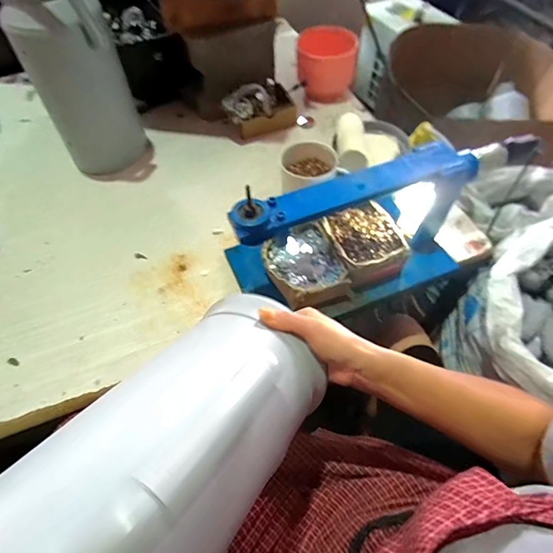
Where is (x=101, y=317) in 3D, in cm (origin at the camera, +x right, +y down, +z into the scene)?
(-28.7, 6.7, 63.0)

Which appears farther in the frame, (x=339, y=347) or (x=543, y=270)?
(x=543, y=270)

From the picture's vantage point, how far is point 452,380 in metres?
0.409

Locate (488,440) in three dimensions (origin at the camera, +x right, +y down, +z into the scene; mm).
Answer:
(222, 171, 404)

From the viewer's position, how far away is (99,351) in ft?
1.967

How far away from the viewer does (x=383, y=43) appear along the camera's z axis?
5.783 ft

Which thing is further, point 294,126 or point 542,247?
point 294,126

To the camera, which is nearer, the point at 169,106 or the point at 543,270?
the point at 543,270

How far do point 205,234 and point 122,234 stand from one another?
15.9cm

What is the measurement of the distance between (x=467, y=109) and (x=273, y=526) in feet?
5.423

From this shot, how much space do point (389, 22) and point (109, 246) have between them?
5.262ft

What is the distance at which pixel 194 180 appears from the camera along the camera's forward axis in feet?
2.702

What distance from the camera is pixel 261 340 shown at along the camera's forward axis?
378mm

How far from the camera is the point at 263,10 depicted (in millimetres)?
796

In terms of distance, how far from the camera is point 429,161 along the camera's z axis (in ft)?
1.887

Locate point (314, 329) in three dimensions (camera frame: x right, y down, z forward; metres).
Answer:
(0.040, 0.056, 0.403)

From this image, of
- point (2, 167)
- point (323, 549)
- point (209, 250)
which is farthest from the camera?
point (2, 167)

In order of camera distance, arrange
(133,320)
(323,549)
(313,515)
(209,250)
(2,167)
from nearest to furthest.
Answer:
(323,549), (313,515), (133,320), (209,250), (2,167)

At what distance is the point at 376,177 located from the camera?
21.64 inches

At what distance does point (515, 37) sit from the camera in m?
1.405

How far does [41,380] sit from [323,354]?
1.469 ft

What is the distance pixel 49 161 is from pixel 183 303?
510mm

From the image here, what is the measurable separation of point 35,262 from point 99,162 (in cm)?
25.7
